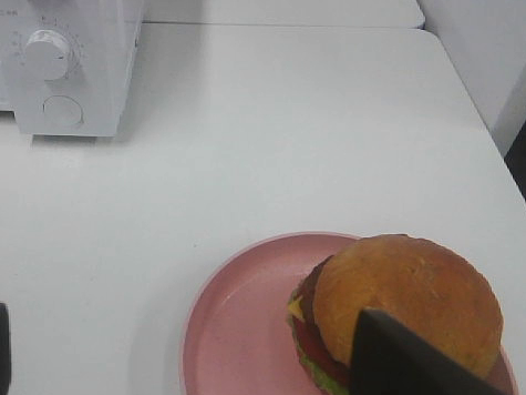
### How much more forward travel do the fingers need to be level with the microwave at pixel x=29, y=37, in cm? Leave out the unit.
36.3

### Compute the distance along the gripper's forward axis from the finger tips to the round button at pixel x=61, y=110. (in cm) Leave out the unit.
39.6

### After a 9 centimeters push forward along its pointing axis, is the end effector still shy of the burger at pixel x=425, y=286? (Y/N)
Y

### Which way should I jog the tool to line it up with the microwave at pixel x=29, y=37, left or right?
left

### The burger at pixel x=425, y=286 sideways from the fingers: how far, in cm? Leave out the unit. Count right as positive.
+12.5

